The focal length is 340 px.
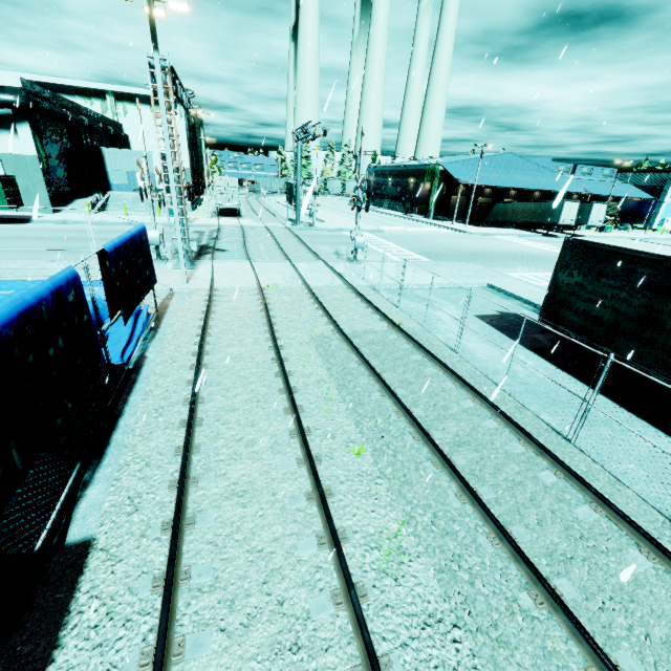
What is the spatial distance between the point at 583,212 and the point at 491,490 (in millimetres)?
51147

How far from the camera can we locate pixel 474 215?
182ft

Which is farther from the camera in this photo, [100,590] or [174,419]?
[174,419]

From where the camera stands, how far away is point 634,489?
20.4 ft

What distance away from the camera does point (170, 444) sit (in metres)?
6.26

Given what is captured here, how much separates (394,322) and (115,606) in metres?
9.95

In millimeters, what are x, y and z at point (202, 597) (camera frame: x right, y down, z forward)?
(-1603, 3161, 4055)

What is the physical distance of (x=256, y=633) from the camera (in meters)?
3.77

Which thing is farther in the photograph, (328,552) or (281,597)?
(328,552)

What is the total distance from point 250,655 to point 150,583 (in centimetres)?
150

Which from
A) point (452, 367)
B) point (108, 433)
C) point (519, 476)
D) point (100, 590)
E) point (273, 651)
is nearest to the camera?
point (273, 651)

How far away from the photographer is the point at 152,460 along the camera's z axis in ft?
19.4

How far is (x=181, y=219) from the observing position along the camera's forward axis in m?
16.6

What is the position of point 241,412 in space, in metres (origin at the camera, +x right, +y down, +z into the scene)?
(-2.02, 1.66, 7.24)

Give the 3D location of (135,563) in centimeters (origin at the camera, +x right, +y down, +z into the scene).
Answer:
(-260, 297, 436)

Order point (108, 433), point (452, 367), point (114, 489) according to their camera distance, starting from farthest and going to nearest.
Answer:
point (452, 367) > point (108, 433) > point (114, 489)

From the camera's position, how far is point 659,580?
181 inches

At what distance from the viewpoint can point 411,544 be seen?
4.93 metres

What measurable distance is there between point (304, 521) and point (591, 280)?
10.4 meters

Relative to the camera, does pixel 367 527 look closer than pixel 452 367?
Yes

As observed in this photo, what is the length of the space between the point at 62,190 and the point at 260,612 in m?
46.0

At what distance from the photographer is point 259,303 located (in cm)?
1333

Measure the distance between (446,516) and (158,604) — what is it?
4.08 metres
